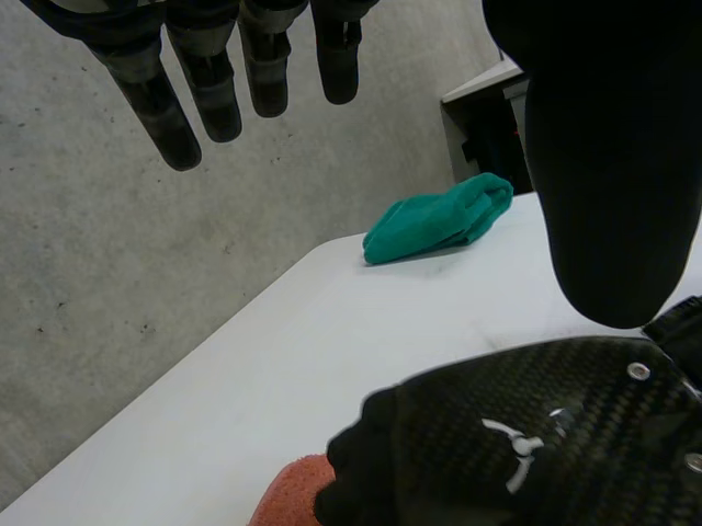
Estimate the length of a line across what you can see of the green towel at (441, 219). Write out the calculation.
Physical size ≈ 24.1 cm
Opposite edges: (363, 246), (511, 197)
Size in pixels = √((511 - 363)² + (246 - 197)²) = 156 px
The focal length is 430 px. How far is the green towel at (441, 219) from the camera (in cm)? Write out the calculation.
Depth = focal length × physical size / size in pixels = 430 × 24.1 / 156 = 66.4 cm
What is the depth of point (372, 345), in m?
0.471
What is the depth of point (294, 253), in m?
0.921
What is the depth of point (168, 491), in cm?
38.7
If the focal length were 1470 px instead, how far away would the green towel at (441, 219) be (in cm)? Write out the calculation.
Depth = focal length × physical size / size in pixels = 1470 × 24.1 / 156 = 227.1 cm
